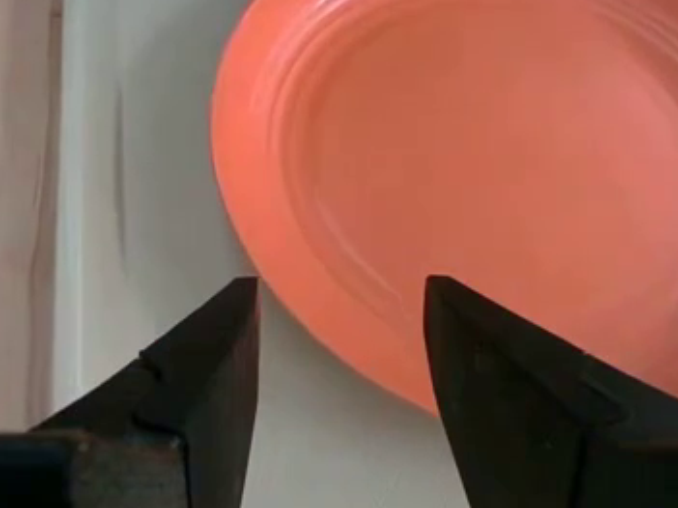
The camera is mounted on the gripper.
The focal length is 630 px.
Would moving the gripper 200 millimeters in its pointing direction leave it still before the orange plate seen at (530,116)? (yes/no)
No.

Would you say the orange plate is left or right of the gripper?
right

